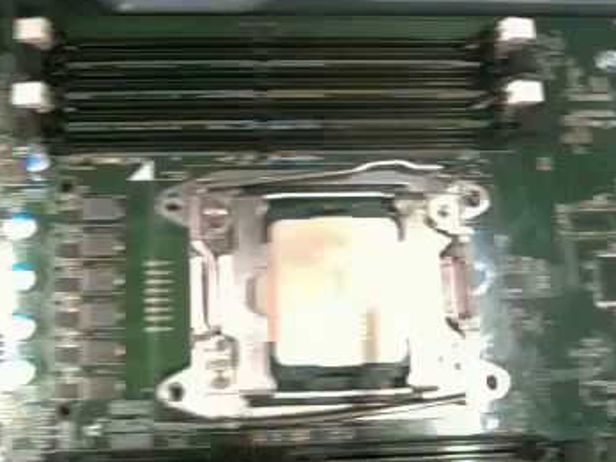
1. How far is the surface at [572, 245] to the metal-framed socket at pixel [317, 296], in centimeters? Round it.
About 8 centimeters.
2. How far is the surface at [600, 337] to the surface at [131, 160], in centimeters? Round it.
About 15 centimeters.
3. How far is the surface at [107, 241] to the surface at [80, 6], in centimeters? Round it.
About 7 centimeters.
4. How far is the surface at [505, 317] to the surface at [510, 254], in centimeters? Round it.
About 2 centimeters.
5. is the camera less than 12 centimeters away from the surface at [131, 160]
No.
6. Check whether the distance from the camera to the surface at [572, 245] is below 30 centimeters.
Yes.
7. Checking: how far is the metal-framed socket at pixel [317, 296] from my camera right now, in centimeters? Round it.
About 20 centimeters.
